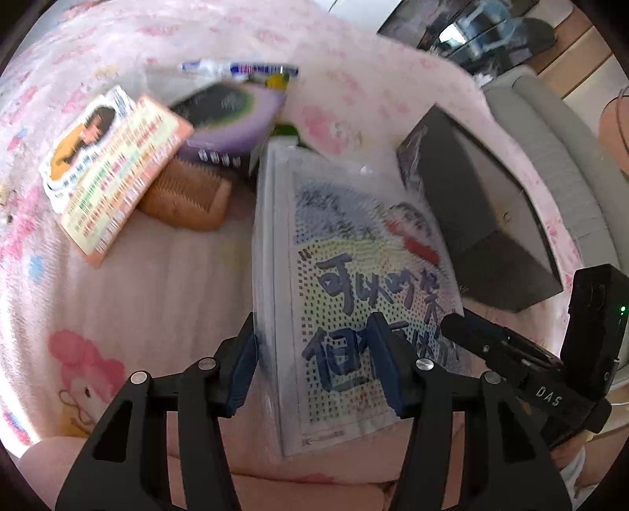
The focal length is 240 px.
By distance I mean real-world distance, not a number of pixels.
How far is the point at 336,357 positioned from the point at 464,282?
210 millimetres

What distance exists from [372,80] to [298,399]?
1.904 feet

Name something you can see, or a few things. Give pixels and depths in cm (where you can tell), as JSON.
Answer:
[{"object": "black box", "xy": [472, 204], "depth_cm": 18.9}, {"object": "flat plastic-wrapped packet", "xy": [354, 275], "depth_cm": 12.9}, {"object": "grey sofa", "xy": [550, 157]}, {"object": "orange printed card", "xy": [121, 173], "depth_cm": 10.8}, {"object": "pink bedspread", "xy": [117, 295], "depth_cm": 11.0}, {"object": "brown comb", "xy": [188, 201], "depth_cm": 13.9}]

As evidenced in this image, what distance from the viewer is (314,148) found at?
9.26 inches

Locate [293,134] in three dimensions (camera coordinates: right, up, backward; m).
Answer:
(-0.019, 0.115, -0.207)

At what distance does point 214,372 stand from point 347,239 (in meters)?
0.098

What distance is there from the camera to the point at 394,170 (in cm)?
29.5

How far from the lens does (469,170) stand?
19.8cm

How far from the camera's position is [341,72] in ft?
1.193

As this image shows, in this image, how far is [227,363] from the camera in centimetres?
7.6

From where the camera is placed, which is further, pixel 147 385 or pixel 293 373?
pixel 293 373

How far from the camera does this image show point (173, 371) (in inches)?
4.58

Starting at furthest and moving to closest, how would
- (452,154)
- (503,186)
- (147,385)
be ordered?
(503,186) → (452,154) → (147,385)

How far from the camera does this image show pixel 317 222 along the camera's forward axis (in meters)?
0.129

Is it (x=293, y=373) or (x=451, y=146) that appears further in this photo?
(x=451, y=146)

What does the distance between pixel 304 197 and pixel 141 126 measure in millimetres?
118

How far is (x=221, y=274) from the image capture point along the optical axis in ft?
0.497

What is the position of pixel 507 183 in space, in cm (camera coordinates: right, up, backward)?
(38.8, 14.6, -35.2)
